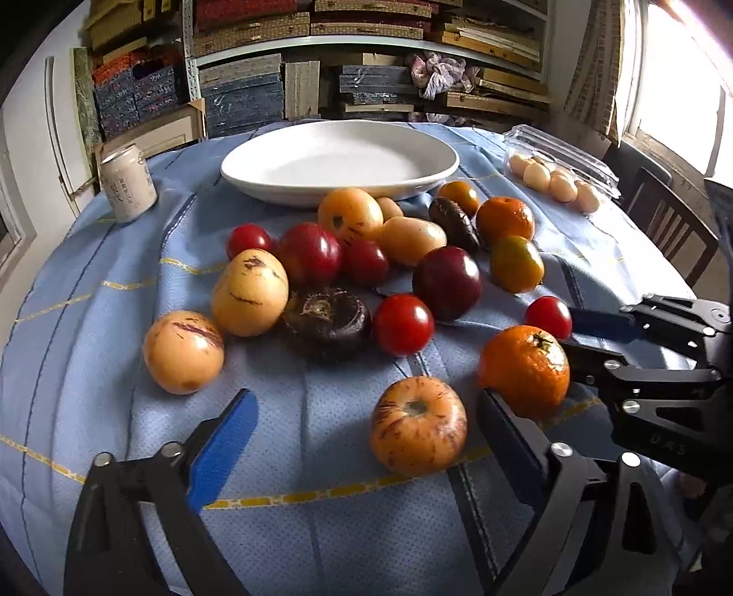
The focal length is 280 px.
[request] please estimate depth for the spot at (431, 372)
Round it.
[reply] 14 cm, roughly.
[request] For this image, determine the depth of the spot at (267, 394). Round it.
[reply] Around 13 cm.
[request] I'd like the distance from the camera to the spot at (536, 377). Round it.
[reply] It's about 10 cm away.
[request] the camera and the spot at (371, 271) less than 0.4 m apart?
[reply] Yep.
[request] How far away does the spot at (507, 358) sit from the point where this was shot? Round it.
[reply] Around 11 cm.
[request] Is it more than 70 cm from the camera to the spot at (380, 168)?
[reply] Nope.
